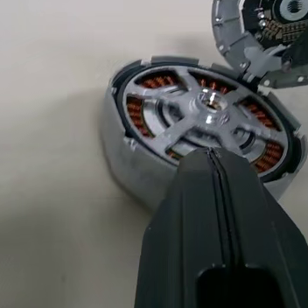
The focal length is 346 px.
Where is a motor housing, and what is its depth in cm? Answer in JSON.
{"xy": [119, 139], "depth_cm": 13.7}
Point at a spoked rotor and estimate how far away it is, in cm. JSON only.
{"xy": [205, 103], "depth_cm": 15.6}
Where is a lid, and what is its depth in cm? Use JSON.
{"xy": [294, 3], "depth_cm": 16.6}
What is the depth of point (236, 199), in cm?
6.7
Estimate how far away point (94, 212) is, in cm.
13.0
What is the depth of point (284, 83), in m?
0.17
